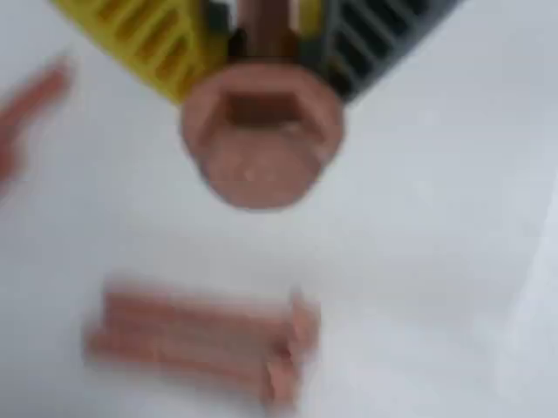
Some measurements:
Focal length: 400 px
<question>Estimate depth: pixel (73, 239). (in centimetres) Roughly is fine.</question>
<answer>~27 centimetres.</answer>
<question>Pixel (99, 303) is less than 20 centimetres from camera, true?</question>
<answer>Nope.</answer>
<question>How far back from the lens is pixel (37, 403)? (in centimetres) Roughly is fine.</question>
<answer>~28 centimetres.</answer>
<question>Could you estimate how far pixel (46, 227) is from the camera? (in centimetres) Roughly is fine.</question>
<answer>~27 centimetres.</answer>
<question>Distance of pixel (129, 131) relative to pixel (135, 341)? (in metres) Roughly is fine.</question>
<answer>~0.14 metres.</answer>
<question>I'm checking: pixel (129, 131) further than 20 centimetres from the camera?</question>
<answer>Yep.</answer>
